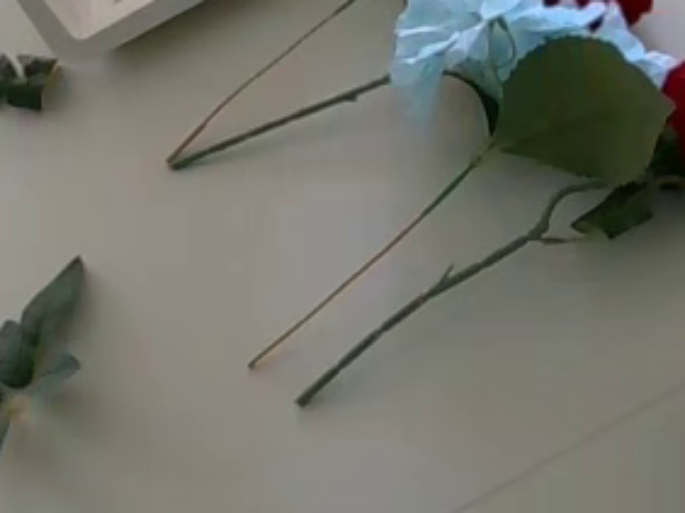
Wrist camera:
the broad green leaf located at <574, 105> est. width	0.088 meters
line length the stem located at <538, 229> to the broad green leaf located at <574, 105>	0.078 meters
